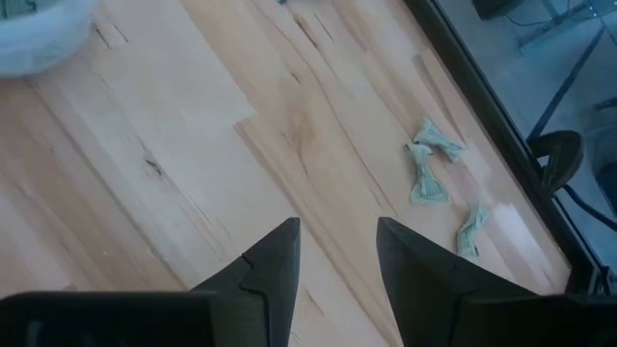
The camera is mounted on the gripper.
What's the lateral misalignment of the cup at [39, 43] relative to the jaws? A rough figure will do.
It comes to 12 cm left.
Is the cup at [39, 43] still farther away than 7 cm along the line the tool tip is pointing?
no
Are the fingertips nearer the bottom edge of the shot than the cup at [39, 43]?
Yes.
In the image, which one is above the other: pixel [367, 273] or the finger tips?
The finger tips appear above pixel [367, 273] in the image.
